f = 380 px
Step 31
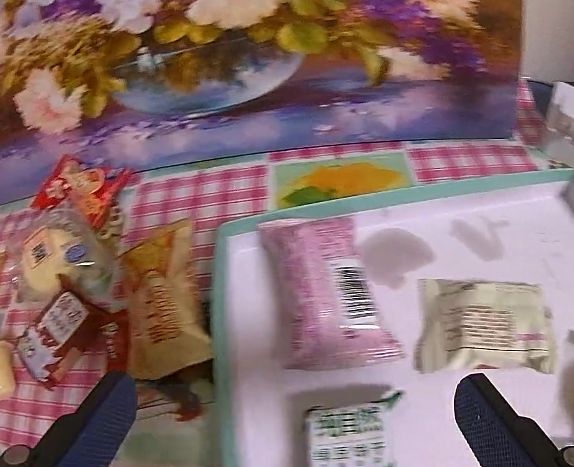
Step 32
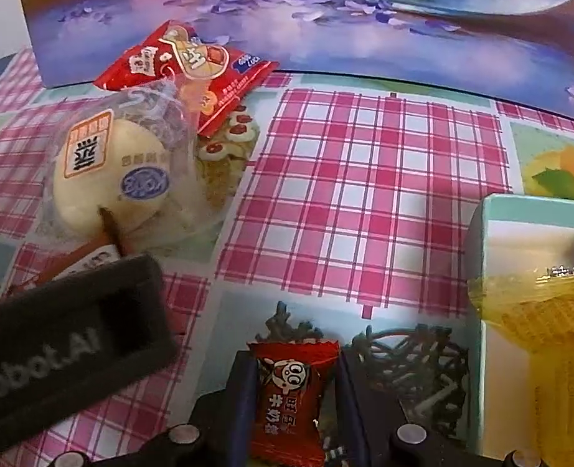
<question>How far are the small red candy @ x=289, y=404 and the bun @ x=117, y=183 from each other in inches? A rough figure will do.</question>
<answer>Approx. 4 inches.</answer>
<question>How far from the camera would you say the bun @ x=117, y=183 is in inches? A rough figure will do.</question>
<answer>Approx. 5 inches.</answer>
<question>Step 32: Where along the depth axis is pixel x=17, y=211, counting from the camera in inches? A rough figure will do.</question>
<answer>Approx. 8 inches.</answer>
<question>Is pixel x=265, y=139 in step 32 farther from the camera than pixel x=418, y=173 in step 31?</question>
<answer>No.</answer>
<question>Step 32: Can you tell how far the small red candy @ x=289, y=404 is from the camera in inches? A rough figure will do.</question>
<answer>Approx. 4 inches.</answer>
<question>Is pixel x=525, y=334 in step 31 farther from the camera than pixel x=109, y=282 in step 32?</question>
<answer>Yes.</answer>
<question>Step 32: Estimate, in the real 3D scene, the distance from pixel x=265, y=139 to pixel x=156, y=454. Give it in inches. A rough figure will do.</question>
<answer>Approx. 6 inches.</answer>
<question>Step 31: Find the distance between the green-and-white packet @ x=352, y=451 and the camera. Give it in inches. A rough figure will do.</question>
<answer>Approx. 6 inches.</answer>
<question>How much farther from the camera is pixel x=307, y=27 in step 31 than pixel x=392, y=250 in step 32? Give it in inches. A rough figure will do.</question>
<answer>5 inches.</answer>
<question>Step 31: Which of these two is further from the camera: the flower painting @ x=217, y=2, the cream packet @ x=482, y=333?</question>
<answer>The flower painting.</answer>
